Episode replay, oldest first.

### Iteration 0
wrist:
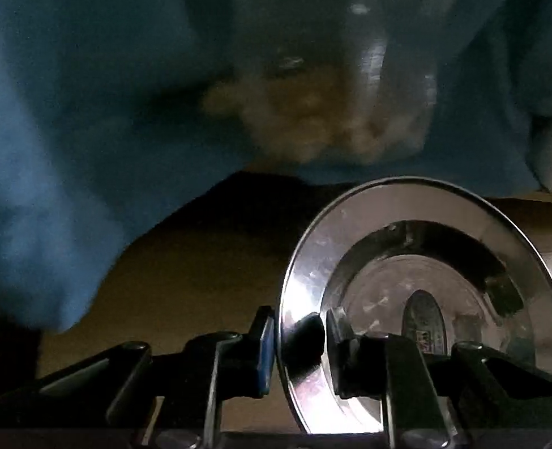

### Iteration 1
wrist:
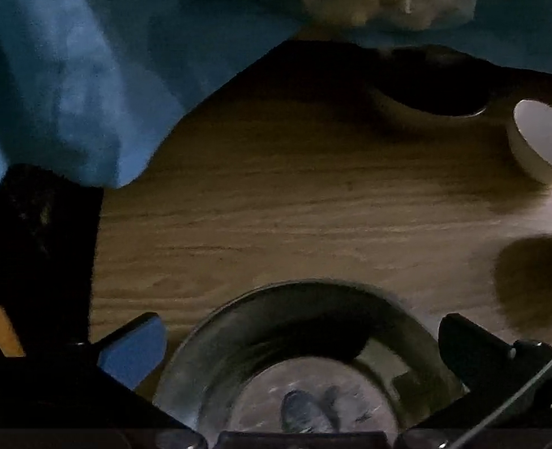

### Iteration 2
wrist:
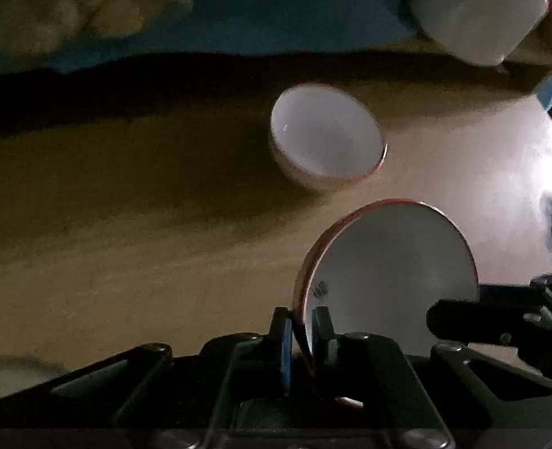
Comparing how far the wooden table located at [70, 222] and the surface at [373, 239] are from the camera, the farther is the wooden table located at [70, 222].
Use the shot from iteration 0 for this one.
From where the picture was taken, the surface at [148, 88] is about 22.6 cm away.
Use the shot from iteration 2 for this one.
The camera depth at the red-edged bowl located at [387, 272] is 17.4 cm.
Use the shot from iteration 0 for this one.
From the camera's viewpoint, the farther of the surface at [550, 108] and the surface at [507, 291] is the surface at [550, 108].
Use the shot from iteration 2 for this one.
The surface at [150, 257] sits 25.5 cm from the camera.
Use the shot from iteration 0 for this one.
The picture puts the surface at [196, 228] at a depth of 35.4 cm.
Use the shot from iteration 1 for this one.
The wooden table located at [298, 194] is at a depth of 29.9 cm.
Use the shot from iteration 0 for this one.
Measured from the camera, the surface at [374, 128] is 29.6 cm away.
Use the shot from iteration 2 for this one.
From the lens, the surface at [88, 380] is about 7.6 cm away.
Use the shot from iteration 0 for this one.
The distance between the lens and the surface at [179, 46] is 20.3 cm.
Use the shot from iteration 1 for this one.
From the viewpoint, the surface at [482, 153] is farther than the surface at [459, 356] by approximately 21.7 cm.
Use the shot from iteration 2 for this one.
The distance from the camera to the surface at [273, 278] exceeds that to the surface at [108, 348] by 4.3 cm.
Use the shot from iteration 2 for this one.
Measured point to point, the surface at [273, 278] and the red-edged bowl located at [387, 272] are 10.7 cm apart.
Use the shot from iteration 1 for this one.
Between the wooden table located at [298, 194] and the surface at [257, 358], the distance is 12.9 cm.
